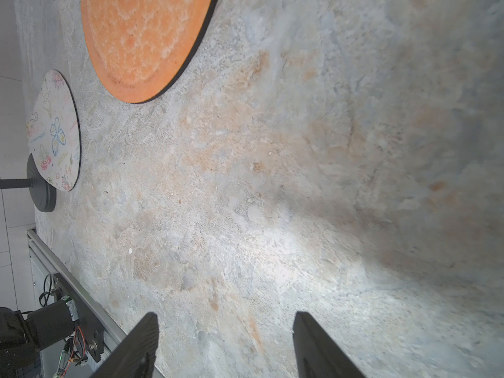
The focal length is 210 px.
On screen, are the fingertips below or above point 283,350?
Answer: above
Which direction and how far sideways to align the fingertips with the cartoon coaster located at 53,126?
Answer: 31.1 cm to the left
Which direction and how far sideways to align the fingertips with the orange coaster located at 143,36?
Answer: 8.2 cm to the left
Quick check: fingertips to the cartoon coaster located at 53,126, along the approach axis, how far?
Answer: 32.1 cm
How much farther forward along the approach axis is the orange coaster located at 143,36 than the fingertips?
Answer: 18.3 cm
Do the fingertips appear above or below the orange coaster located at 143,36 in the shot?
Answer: below
